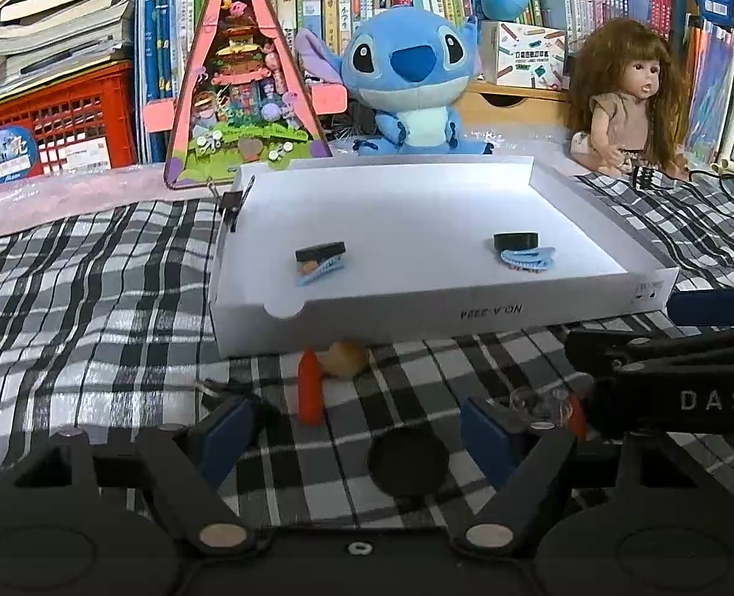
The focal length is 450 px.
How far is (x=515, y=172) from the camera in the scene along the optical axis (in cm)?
43.8

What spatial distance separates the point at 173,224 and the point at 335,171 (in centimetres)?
15.3

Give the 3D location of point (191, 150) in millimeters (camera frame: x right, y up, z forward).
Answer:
(-186, 157, 441)

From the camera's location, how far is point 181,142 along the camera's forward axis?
424 millimetres

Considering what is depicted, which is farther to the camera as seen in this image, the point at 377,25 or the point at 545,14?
the point at 545,14

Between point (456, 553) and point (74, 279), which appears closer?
point (456, 553)

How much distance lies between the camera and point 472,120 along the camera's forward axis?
0.58m

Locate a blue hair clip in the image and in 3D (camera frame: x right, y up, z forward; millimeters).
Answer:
[321,262], at (-29, 22, 286)

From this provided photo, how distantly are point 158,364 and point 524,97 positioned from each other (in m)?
0.59

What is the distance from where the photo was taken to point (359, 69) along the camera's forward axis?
442 mm

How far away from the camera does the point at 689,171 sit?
515 millimetres

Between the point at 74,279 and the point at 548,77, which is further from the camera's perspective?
the point at 548,77

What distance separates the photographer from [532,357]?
23.6 cm

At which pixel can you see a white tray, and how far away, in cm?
(441, 318), 23.7 cm

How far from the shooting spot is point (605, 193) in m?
0.44

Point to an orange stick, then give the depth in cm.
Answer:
[309, 385], 20.9 cm

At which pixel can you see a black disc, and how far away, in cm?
(408, 461), 18.2 cm

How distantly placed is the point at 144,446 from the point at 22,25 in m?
0.58

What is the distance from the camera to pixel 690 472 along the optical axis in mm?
67

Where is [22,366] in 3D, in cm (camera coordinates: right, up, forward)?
(-19.6, -3.9, 20.3)

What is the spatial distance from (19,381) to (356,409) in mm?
184
